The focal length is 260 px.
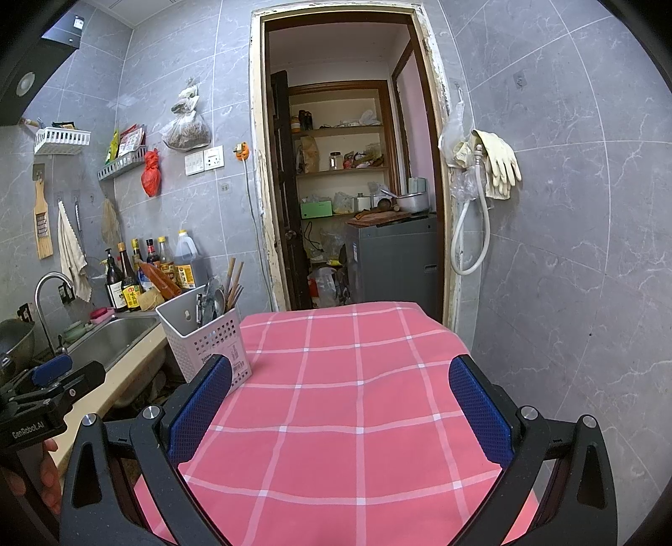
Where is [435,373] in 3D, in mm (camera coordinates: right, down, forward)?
(152, 139, 364)

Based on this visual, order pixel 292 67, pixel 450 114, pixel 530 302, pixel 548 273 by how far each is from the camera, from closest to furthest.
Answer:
pixel 548 273 → pixel 530 302 → pixel 450 114 → pixel 292 67

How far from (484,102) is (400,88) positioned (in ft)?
4.086

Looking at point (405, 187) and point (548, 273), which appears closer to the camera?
point (548, 273)

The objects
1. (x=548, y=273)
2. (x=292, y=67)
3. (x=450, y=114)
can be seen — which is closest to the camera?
(x=548, y=273)

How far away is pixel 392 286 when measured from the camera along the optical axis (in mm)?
1393

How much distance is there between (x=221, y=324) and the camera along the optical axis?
1.215 feet

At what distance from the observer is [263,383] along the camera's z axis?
0.414m

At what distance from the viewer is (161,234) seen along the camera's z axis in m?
0.899

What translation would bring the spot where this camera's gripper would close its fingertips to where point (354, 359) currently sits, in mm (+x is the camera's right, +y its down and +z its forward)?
(30, 102, 334)

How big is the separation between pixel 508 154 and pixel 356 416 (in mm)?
816

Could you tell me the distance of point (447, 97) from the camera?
752 mm

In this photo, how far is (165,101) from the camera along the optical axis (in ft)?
2.343

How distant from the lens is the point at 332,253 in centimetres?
224.2

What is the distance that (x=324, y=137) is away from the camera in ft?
6.693

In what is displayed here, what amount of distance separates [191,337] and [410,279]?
4.038 feet

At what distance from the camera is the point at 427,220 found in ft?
4.274

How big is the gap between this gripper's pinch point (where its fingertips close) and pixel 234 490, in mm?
235

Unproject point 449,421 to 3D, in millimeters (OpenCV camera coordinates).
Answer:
(145, 178, 278)

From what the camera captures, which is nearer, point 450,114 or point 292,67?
point 450,114

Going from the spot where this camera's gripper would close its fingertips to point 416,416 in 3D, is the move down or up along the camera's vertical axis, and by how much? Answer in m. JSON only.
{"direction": "down", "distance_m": 0.139}

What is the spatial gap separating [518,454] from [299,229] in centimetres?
186.5

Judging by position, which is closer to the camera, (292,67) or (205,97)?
(205,97)

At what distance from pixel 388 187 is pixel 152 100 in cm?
181.9

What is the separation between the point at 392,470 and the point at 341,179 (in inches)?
87.73

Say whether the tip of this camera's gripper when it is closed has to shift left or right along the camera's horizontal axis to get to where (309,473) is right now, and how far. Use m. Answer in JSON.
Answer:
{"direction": "left", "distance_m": 0.033}

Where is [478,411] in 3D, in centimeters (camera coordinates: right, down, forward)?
(5.3, 4.8, 7.8)
